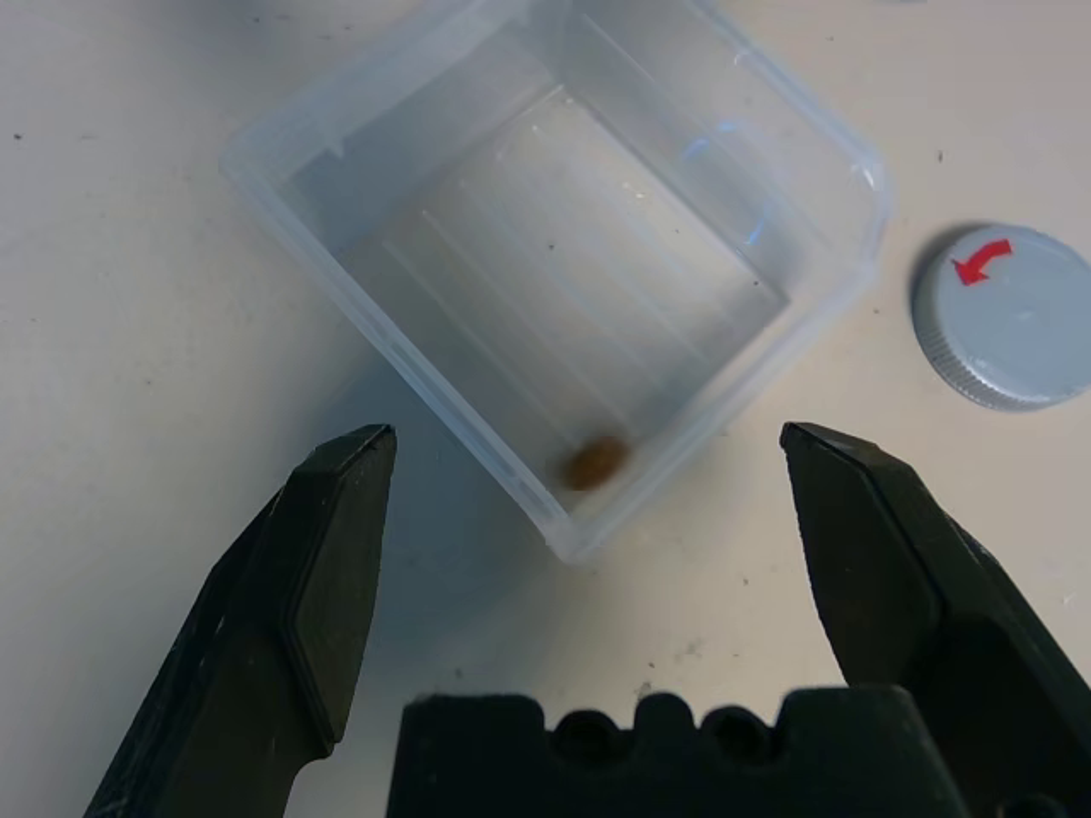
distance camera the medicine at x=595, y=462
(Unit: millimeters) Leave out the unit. 166
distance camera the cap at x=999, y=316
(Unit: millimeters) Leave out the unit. 171
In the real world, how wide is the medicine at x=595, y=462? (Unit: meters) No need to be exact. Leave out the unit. 0.01
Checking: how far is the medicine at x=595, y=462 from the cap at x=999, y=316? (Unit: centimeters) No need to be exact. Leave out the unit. 11
